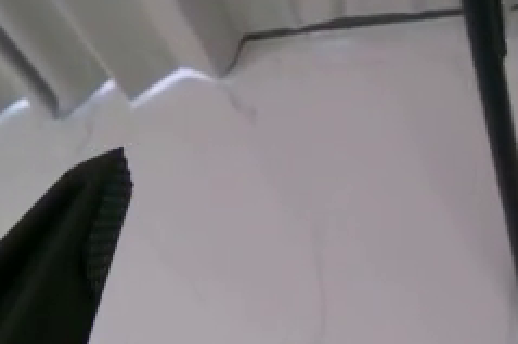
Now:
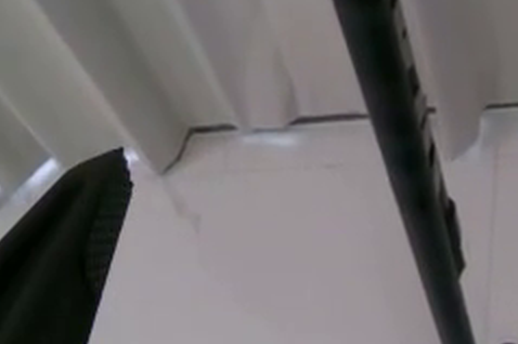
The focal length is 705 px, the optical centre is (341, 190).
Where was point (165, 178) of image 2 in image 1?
[223, 81]
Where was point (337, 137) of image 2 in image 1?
[384, 37]
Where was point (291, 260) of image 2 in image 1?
[342, 142]
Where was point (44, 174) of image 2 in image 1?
[111, 79]
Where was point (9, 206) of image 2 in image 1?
[80, 109]
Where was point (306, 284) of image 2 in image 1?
[356, 161]
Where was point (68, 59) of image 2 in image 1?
out of view
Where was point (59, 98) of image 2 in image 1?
[128, 3]
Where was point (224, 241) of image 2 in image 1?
[279, 129]
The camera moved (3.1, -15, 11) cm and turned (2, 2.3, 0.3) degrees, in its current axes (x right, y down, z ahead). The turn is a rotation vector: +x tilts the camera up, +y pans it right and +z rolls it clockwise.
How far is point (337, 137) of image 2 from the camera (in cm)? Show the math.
In image 1: (384, 37)
Lens distortion: small
With the camera's turn undone = (384, 37) rotated by (-2, -2.3, -0.3) degrees = (355, 63)
Disparity in y = 63 - 137 = -74 px
Pixels from centre = 63 - 190 = -127 px
Depth = (focal length × move down - pixels from centre × move ahead) / disparity = (705 × (-15) - (-127) × 11) / (-74) = (-10575 - (-1397)) / (-74) = -9178 / (-74) = 124.0 cm
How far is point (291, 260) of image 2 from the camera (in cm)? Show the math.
In image 1: (342, 142)
Lens distortion: small
With the camera's turn undone = (342, 142) rotated by (-2, -2.3, -0.3) degrees = (314, 167)
Disparity in y = 167 - 260 = -93 px
Pixels from centre = 167 - 190 = -23 px
Depth = (focal length × move down - pixels from centre × move ahead) / disparity = (705 × (-15) - (-23) × 11) / (-93) = (-10575 - (-253)) / (-93) = -10322 / (-93) = 111.0 cm
